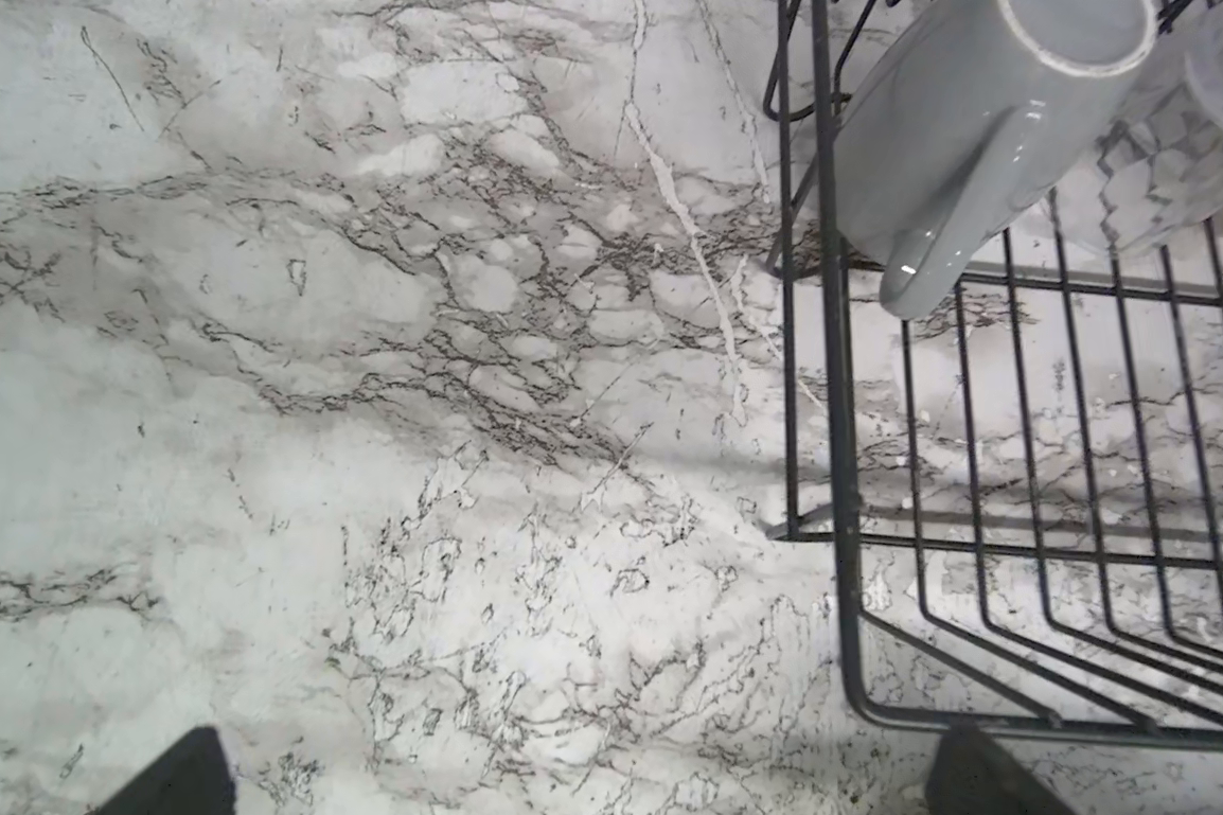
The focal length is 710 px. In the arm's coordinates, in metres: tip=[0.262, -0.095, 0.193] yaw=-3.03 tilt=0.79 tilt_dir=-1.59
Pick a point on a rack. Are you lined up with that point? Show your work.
Rack: pixel (1105, 526)
Going straight down, the gripper lands at: (507, 663)
Offset right in the image ≈ 0.255 m
Offset up in the image ≈ 0.049 m
Image right, in the arm's axes = (cos(yaw), sin(yaw)) = (cos(-3.03), sin(-3.03)) = (-0.994, -0.111)
Image up, in the arm's axes = (-sin(yaw), cos(yaw)) = (0.111, -0.994)
Move = offset right · image right + offset up · image up = 0.255 · (-0.994, -0.111) + 0.049 · (0.111, -0.994) = (-0.248, -0.077) m
New position = tip + move = (0.262, -0.095) + (-0.248, -0.077) = (0.014, -0.172) m
Distance to move = √((-0.248)² + (-0.077)²) = 0.260 m
Lined up (within 0.02 m)? 0.260 ≥ 0.02, so no
